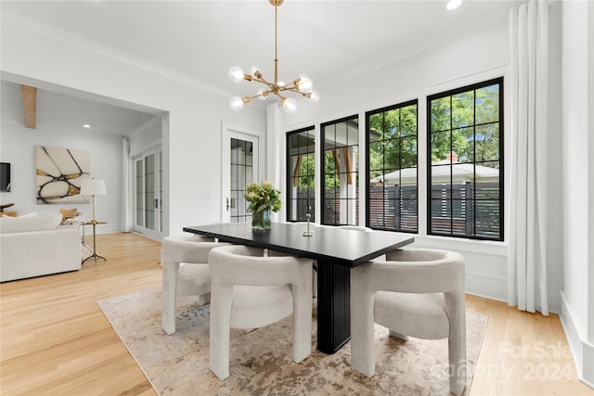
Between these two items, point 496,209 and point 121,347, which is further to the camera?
point 496,209

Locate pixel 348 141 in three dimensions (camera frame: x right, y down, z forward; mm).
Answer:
(825, -907, 4188)

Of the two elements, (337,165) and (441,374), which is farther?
(337,165)

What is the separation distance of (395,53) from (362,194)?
191cm

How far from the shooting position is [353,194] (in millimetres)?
4156

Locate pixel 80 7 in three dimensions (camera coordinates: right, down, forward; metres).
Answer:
(-2.17, -1.91, 2.62)

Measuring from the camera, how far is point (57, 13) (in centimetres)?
270

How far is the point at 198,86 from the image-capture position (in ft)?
14.1

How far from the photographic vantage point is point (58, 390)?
1402mm

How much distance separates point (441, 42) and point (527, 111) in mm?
1282

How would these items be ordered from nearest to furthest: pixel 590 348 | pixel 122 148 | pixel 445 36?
pixel 590 348
pixel 445 36
pixel 122 148

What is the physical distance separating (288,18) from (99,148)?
694 cm

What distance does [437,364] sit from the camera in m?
1.63

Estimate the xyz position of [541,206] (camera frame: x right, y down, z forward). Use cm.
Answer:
(222, 8, 237)

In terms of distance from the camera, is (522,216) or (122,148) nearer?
(522,216)

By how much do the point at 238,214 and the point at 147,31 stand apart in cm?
310

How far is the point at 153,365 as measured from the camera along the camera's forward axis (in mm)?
1604

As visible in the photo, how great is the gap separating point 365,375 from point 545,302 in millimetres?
1998

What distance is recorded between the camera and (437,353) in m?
1.75

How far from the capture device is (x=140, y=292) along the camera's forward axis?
2.86 metres

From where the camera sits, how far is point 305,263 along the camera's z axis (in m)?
1.54

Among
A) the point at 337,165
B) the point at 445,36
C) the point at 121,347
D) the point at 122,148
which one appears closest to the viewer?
the point at 121,347

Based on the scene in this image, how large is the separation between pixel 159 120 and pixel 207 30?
3439 mm
